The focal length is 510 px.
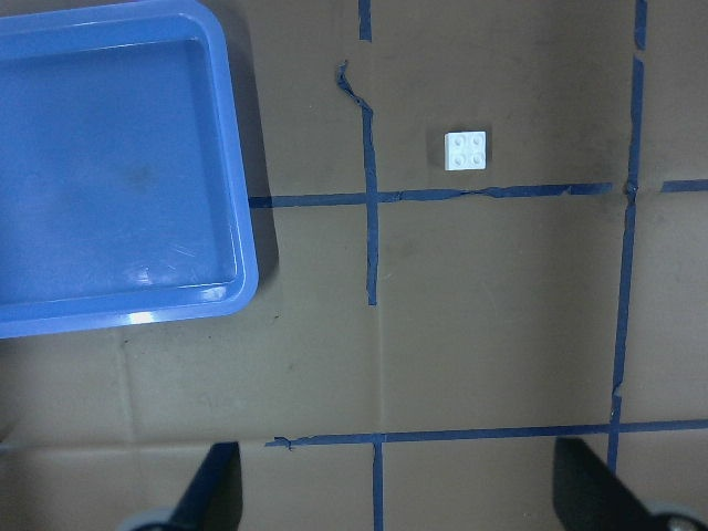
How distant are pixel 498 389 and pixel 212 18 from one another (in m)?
0.413

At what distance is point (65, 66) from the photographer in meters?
0.437

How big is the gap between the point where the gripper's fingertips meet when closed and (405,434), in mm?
364

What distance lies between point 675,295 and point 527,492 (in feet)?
0.793

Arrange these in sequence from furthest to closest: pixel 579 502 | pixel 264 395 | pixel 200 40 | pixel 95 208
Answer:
pixel 264 395, pixel 95 208, pixel 200 40, pixel 579 502

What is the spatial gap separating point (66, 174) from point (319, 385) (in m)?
0.299

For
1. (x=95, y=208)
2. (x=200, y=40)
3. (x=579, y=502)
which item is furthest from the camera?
(x=95, y=208)

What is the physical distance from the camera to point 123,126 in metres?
0.447

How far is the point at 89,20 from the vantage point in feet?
1.328

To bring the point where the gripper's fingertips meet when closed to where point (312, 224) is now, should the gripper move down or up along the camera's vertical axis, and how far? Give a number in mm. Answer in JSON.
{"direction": "up", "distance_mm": 97}

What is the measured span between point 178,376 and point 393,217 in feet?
0.835

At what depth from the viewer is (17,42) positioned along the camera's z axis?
1.373 ft

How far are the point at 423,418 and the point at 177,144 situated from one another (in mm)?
344

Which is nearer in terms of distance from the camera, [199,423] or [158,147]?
[158,147]

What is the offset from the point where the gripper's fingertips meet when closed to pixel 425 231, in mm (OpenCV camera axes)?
(52, -90, 309)

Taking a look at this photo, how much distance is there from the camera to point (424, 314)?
0.484m

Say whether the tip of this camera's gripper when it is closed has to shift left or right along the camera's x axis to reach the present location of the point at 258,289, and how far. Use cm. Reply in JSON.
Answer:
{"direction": "left", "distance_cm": 10.3}

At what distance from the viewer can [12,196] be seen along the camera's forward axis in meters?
0.457

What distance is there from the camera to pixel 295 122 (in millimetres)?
449

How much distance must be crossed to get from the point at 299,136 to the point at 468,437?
331mm

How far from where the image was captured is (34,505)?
513mm

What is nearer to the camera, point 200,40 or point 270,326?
point 200,40

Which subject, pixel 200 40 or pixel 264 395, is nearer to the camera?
pixel 200 40

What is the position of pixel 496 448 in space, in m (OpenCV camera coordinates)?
(0.140, 0.180, 0.510)

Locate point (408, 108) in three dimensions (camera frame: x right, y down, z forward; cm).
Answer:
(4.6, -13.8, 44.8)

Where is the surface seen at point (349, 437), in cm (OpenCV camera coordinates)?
(-0.6, 16.8, 50.7)

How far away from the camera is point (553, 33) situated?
1.435 feet
